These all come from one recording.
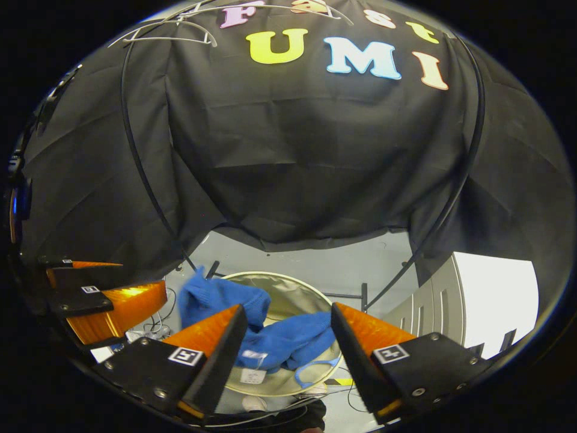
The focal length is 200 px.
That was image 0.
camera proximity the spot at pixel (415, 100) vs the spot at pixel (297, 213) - the spot at pixel (415, 100)
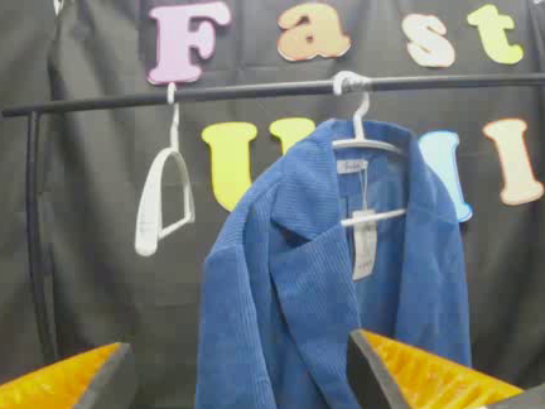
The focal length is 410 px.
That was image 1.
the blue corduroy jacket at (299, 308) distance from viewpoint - 36.5 centimetres
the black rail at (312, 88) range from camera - 47.1 centimetres
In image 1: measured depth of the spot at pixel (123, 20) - 119.1 centimetres
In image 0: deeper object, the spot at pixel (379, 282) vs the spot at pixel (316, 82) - the spot at pixel (379, 282)
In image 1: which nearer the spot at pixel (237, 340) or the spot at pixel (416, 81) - the spot at pixel (237, 340)
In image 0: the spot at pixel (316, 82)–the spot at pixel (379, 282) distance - 112.2 centimetres
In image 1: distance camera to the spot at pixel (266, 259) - 36.7 centimetres
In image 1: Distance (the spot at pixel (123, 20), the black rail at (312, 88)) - 107.1 centimetres
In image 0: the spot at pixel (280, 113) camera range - 71.6 centimetres
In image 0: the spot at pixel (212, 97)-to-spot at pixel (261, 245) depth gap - 46.8 centimetres
